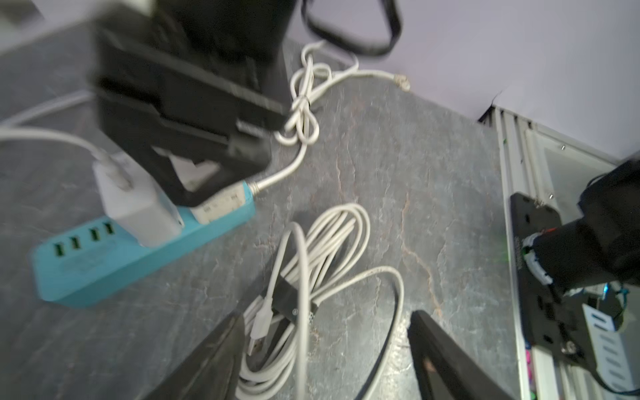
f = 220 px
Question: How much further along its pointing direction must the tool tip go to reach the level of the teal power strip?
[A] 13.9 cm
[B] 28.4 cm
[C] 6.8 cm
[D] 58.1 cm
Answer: C

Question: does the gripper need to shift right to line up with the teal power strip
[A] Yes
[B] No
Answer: B

